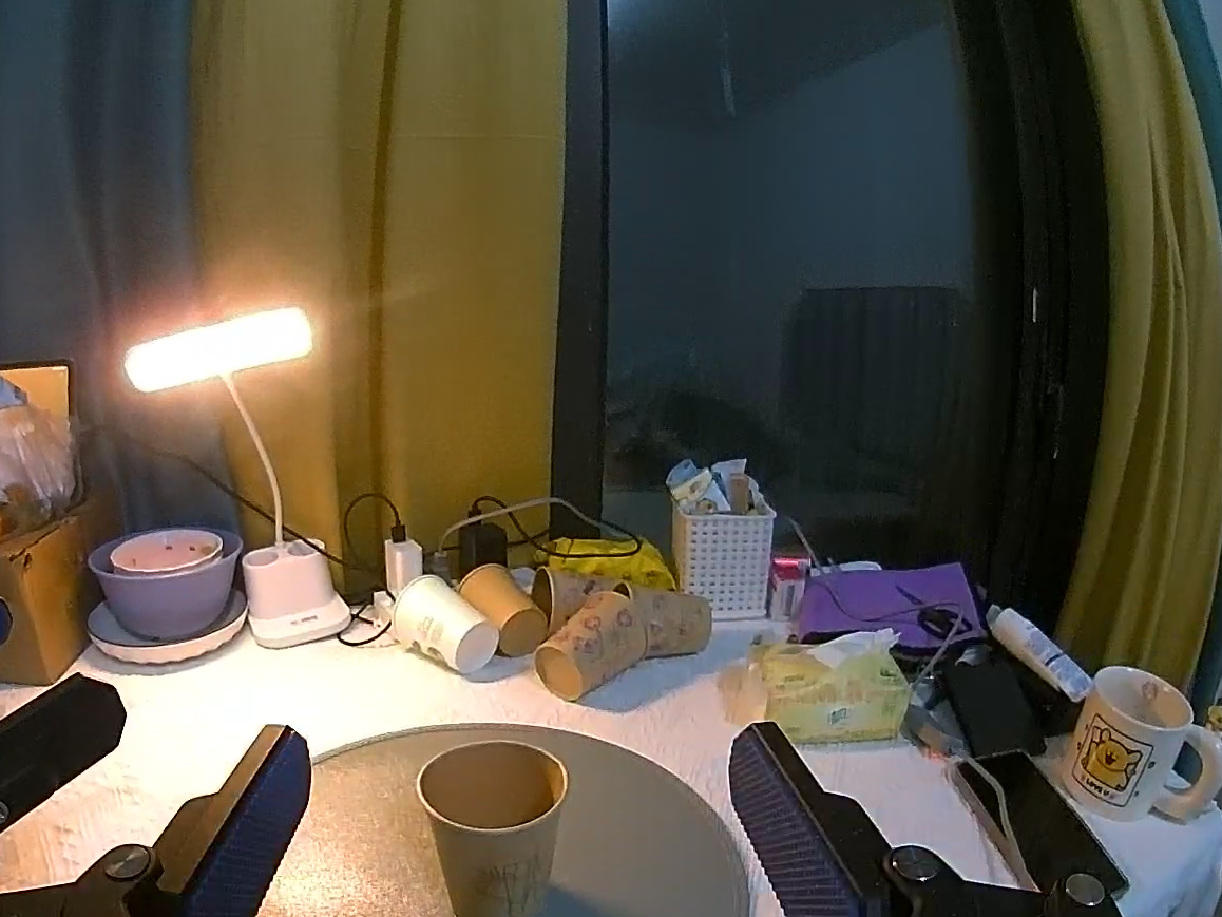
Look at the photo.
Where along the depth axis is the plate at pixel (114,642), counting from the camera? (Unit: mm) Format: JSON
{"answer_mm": 540}
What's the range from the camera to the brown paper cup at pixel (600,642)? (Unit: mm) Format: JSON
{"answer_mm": 518}
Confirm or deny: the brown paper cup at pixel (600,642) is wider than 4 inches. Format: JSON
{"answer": false}
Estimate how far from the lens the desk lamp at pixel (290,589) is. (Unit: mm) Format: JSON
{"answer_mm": 632}
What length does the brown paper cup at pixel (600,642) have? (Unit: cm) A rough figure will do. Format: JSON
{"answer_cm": 10}
